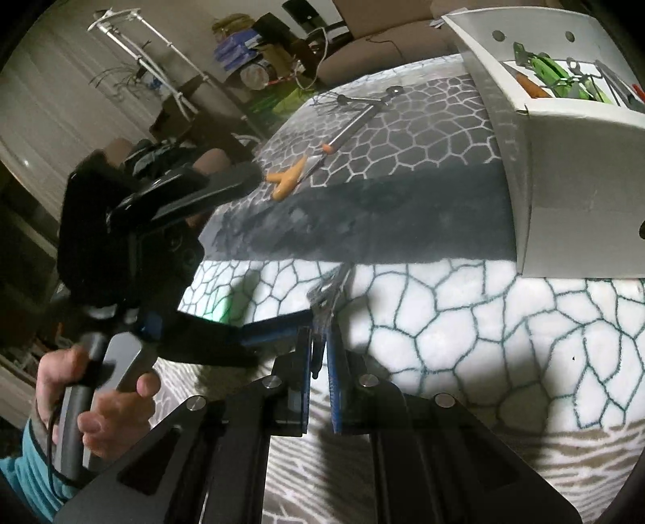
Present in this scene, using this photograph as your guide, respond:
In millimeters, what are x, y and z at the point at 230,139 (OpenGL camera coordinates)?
(-355, 526, -880)

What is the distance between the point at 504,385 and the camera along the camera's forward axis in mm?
86

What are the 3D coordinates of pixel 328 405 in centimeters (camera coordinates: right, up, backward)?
(0.7, -8.4, -13.5)

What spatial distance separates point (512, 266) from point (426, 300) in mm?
58

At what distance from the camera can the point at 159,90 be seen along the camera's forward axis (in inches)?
34.98

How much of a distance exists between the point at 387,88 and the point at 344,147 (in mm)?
184

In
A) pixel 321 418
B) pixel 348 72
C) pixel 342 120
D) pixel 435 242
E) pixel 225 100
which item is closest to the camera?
pixel 321 418

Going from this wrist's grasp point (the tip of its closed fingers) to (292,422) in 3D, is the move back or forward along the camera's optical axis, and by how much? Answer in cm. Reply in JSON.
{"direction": "back", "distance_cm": 6.3}

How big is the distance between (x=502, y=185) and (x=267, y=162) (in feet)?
1.245

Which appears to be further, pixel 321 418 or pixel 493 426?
pixel 321 418

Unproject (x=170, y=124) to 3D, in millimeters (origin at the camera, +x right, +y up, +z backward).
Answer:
(-814, 795, -1040)

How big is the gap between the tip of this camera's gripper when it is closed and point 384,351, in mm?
41

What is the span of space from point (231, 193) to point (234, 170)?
12 mm

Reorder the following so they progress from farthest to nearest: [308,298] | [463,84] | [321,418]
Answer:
[463,84] → [308,298] → [321,418]

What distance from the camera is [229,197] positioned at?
79 mm

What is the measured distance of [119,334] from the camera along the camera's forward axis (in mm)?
101

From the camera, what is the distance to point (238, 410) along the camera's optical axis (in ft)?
0.217

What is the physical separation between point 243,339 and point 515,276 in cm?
17.4

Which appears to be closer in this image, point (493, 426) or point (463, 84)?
point (493, 426)

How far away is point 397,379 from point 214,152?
99.2 cm

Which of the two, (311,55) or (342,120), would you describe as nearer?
(342,120)

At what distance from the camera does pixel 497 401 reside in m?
0.084

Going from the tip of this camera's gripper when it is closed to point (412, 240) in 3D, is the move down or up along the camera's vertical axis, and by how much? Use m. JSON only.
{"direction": "up", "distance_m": 0.055}

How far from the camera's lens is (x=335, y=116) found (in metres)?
0.366

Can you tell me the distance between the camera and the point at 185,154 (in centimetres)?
87.7

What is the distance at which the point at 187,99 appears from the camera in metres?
0.816

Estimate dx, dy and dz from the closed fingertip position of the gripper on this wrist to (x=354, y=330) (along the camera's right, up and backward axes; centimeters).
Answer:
(2.3, -0.4, -2.5)
